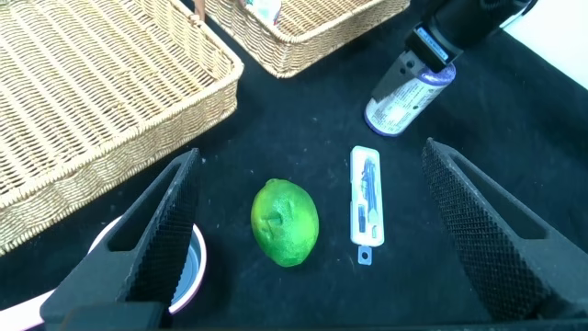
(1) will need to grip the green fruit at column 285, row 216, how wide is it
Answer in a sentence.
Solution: The span of the green fruit at column 285, row 216 from edge to edge is 7.0 centimeters.
